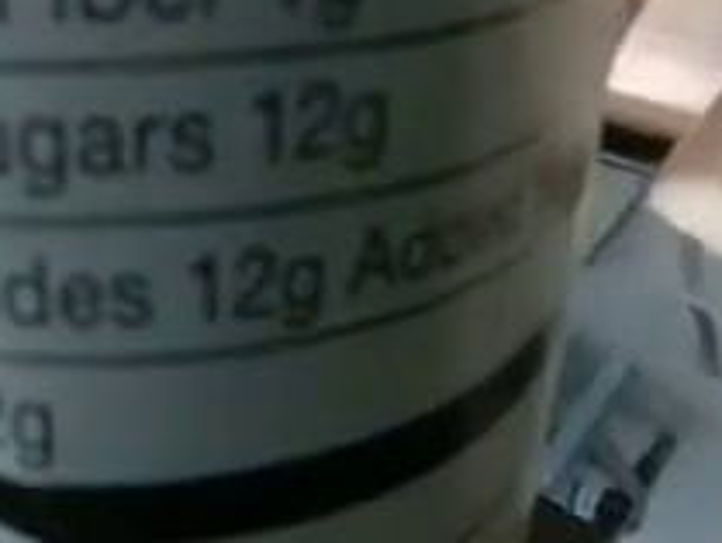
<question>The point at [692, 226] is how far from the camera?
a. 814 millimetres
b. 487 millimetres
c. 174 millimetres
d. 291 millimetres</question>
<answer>b.</answer>
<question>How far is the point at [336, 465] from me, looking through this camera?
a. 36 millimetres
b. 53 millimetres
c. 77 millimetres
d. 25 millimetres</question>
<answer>b.</answer>
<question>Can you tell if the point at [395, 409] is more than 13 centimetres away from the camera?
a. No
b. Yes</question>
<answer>a.</answer>
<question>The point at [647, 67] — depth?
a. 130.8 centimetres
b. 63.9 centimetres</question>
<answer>b.</answer>
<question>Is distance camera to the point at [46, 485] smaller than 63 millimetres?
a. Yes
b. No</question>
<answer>a.</answer>
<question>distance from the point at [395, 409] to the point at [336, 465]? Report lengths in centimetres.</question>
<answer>0.4 centimetres</answer>
